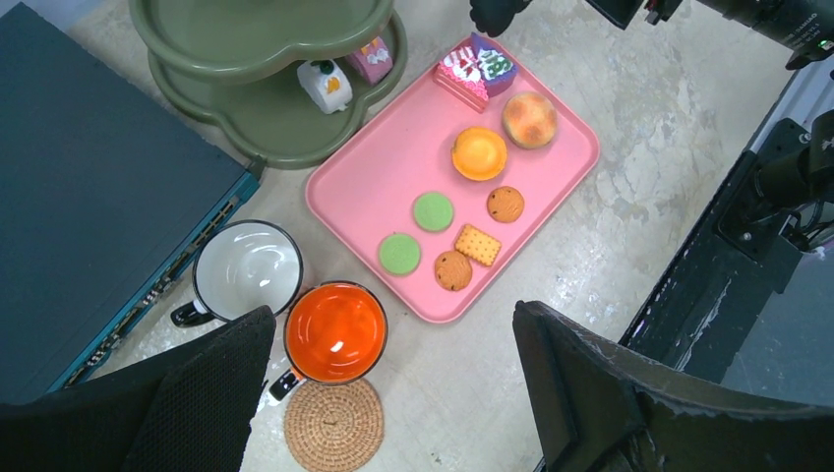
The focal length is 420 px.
A person stands in front of the camera, facing it. Which of their hands, right or left, is farther from the white mug? left
If the square cracker were packed so it is in the same image column as the white mug, would that mean pushing it right? no
